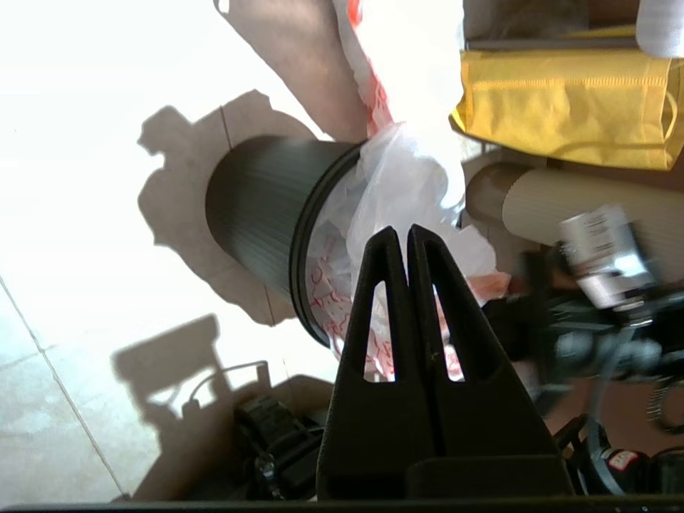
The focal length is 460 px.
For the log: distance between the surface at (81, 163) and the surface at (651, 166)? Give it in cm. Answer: 84.7
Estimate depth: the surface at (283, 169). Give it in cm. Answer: 50.2
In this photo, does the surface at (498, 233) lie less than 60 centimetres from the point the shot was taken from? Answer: no
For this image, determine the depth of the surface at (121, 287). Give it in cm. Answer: 61.3
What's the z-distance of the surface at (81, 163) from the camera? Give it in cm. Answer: 54.3
